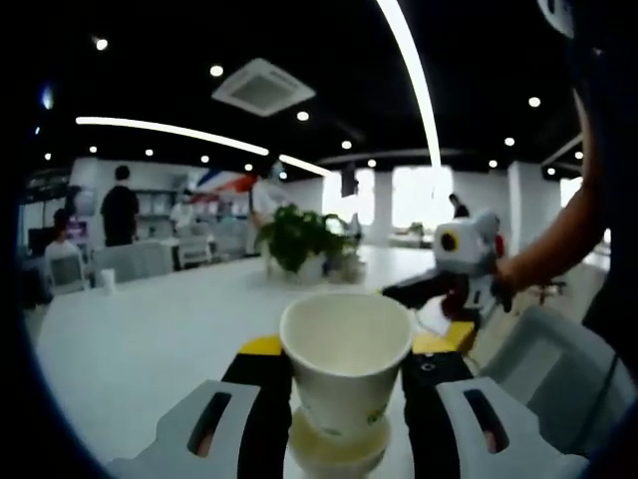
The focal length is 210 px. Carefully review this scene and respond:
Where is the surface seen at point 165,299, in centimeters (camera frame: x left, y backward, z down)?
(57.5, -50.7, 18.0)

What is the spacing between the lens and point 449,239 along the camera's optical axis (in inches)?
9.82

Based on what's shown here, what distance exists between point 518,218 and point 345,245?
479.4cm

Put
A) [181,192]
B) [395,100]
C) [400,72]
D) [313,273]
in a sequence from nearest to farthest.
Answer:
[313,273] → [400,72] → [395,100] → [181,192]

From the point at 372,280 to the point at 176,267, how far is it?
254.2 centimetres

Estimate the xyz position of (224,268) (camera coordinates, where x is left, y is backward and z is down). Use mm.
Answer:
(605, -992, 124)

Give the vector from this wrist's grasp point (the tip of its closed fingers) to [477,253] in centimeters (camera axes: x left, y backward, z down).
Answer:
(-16.7, -9.3, -4.0)

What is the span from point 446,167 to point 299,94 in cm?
421.8

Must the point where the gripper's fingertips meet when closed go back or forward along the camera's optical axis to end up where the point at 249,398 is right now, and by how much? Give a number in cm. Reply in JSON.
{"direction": "back", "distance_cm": 7.1}

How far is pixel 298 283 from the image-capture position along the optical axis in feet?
2.676

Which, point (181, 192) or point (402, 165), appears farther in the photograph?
point (402, 165)

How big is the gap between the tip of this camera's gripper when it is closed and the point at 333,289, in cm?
64.3

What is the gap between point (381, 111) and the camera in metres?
2.963

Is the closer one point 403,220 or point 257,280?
point 257,280

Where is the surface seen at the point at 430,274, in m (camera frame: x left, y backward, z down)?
(-0.133, -0.293, 0.044)

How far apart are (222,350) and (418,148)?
494.6 centimetres

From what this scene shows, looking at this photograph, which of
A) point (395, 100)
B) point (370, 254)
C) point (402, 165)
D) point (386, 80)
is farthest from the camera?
point (402, 165)

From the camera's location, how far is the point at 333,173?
612.6cm

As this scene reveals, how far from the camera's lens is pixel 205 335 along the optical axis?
36.8cm

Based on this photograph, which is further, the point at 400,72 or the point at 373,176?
the point at 373,176

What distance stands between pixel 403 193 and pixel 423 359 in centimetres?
564.7

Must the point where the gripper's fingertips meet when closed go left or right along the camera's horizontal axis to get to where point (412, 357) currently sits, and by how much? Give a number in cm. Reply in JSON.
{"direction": "right", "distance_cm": 3.2}

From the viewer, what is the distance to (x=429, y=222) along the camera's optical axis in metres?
5.003

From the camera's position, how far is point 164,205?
11.259 feet

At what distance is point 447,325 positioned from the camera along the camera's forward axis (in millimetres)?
447

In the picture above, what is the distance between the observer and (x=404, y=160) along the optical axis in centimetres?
520.4

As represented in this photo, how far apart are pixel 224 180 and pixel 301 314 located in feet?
19.671
